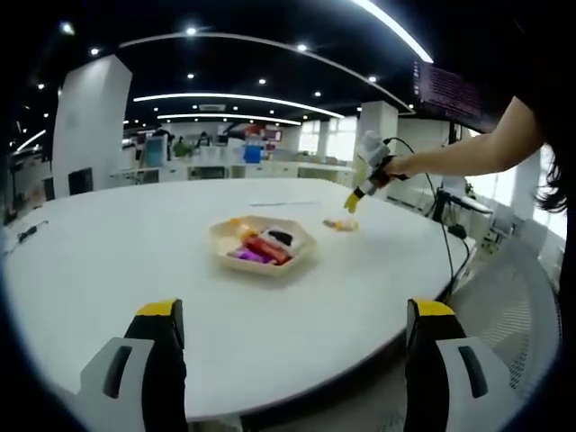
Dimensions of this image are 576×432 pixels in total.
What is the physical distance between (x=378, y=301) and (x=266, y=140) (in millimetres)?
5428

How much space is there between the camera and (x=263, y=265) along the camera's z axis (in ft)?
0.899

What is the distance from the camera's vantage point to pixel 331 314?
0.740 ft

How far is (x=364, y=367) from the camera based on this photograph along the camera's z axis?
0.515ft

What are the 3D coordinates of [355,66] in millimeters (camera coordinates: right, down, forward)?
(1065, -2665, 2393)

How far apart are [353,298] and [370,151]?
0.323 metres

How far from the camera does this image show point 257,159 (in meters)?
2.550

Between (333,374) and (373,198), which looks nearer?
(333,374)

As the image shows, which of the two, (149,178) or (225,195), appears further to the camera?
(149,178)

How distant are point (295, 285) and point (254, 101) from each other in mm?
5847

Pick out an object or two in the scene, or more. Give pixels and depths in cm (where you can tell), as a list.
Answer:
- beige hexagonal tray [270, 268]: 27.5 cm
- cable [450, 260]
- white pillar [90, 135]
- loose snacks [340, 225]: 51.8 cm
- round white table [135, 270]: 23.4 cm

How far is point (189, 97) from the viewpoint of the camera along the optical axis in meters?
4.009

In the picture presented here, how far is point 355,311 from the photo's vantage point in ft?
0.757

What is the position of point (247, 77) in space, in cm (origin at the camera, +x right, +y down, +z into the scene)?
(-102.0, -312.4, 327.5)

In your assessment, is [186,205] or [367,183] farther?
[186,205]

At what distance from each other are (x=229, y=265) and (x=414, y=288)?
12.72 inches

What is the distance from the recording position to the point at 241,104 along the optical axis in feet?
16.096

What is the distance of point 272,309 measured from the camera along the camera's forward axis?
0.227 meters
